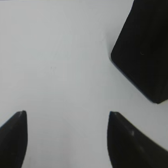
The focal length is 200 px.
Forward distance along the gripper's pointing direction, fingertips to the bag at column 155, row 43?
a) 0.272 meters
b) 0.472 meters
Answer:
a) 0.272 meters
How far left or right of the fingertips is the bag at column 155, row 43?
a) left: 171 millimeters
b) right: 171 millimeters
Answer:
b) right: 171 millimeters
